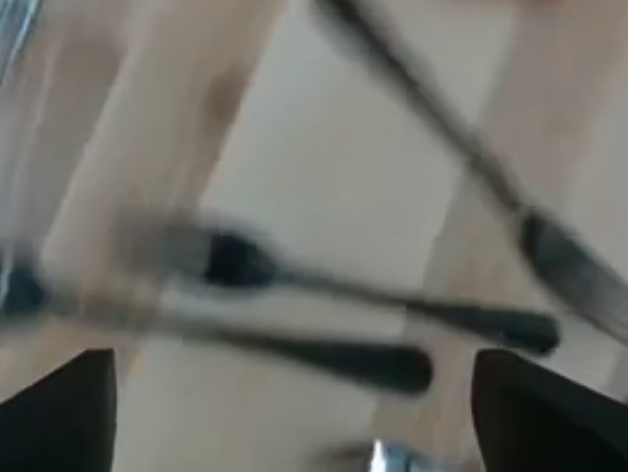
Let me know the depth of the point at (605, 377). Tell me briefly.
30.8 cm from the camera.

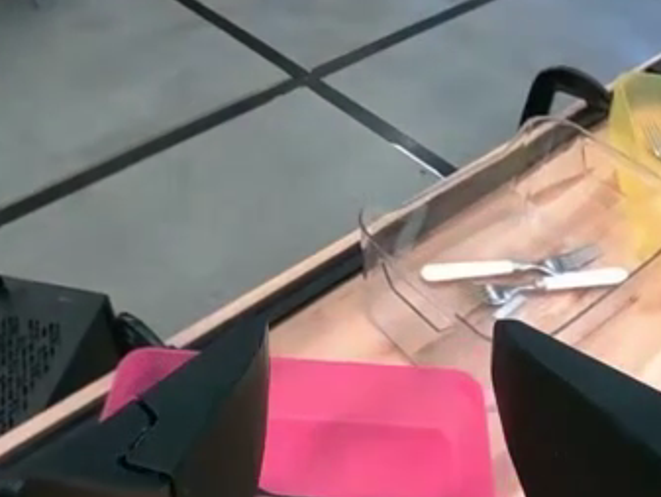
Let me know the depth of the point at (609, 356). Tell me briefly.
54.2 cm from the camera.

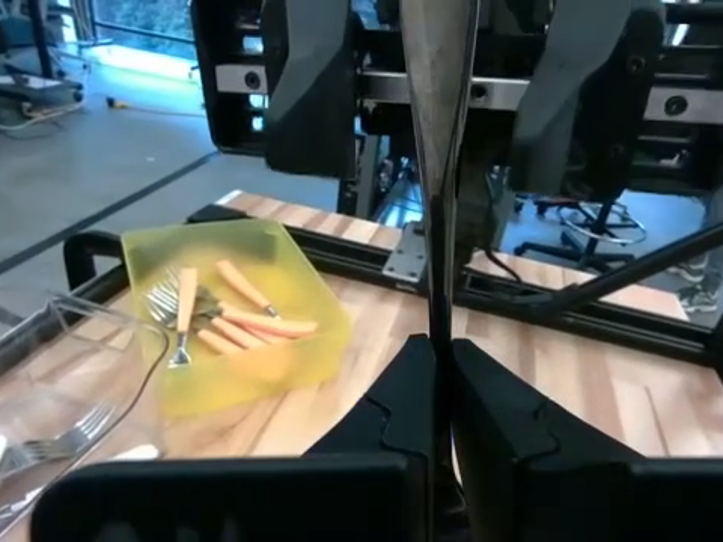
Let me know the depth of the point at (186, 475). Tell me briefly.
3.6 cm from the camera.

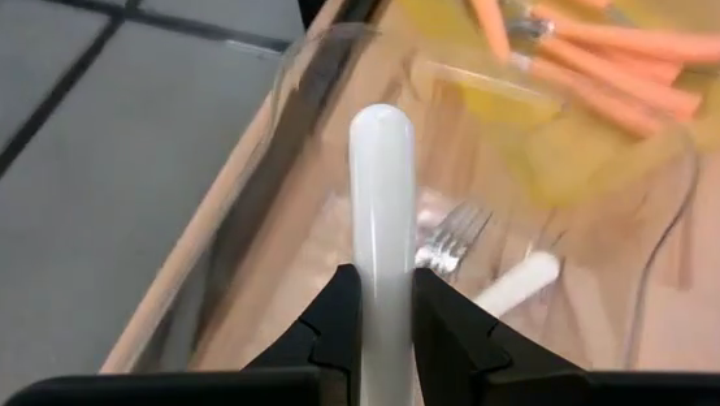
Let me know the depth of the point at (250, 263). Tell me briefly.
25.5 cm from the camera.

